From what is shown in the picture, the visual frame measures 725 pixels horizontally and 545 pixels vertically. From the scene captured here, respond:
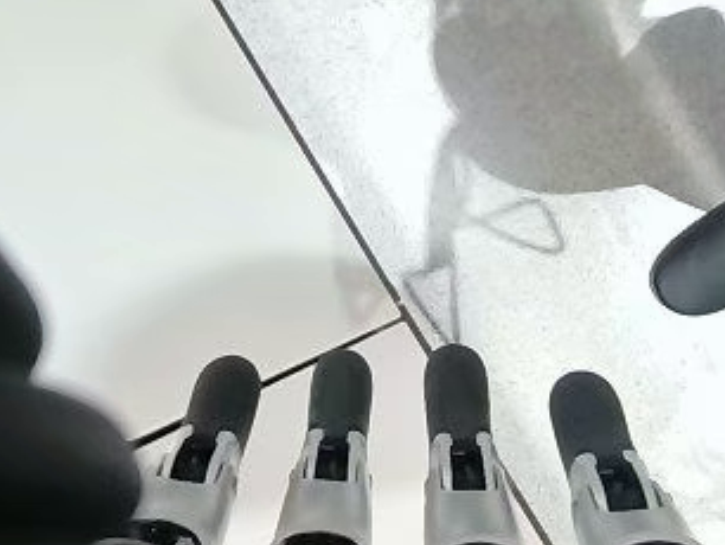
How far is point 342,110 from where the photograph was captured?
1.989 feet

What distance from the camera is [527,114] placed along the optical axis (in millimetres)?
569

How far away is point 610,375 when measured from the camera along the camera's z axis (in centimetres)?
55.4

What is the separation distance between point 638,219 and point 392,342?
0.222 metres

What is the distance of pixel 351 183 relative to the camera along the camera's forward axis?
1.990 feet

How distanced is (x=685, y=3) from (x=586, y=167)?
0.125 metres

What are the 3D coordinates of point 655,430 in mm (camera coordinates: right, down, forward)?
(229, 124, 545)

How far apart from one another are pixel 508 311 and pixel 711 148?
0.184 meters

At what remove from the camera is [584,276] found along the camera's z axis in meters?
0.559

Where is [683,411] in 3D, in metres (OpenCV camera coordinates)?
(0.247, 0.107, 0.540)

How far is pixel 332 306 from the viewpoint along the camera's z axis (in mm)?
429

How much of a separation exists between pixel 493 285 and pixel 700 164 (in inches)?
6.65

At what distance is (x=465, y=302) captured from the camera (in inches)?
22.90

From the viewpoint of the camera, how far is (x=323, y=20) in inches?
24.00

